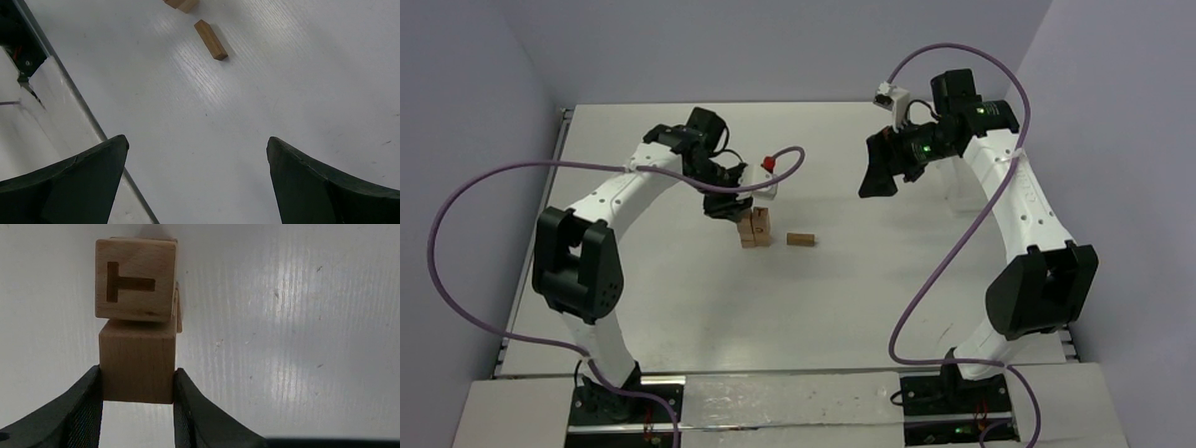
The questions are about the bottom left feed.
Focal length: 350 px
Q1. Estimate depth: the plain cube near [137, 362]. Give it in cm.
A1. Looking through the camera, the plain cube near [137, 362] is about 13.8 centimeters away.

